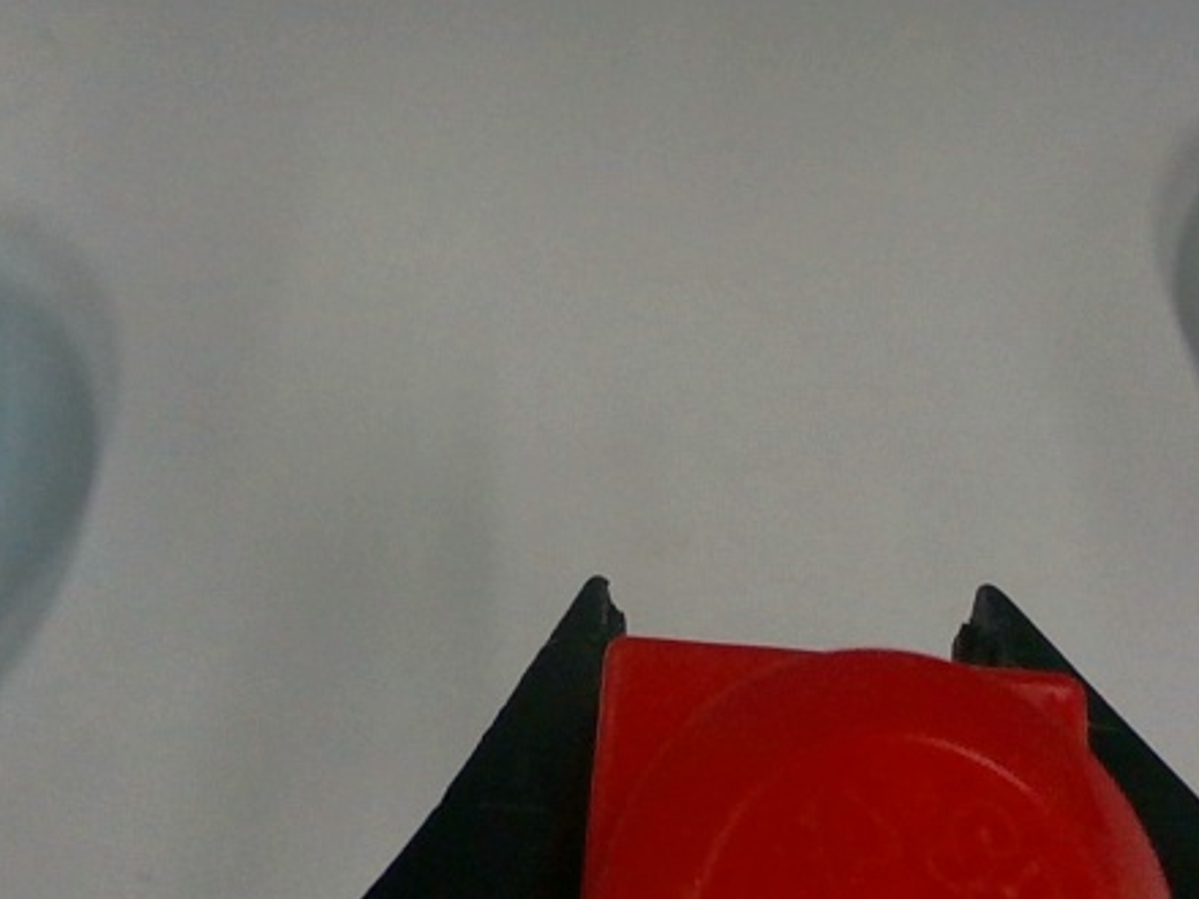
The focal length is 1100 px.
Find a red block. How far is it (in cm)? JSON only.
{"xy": [859, 821], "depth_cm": 5.7}
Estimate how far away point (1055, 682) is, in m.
0.082
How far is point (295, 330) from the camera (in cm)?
28.6
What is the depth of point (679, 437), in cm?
27.1
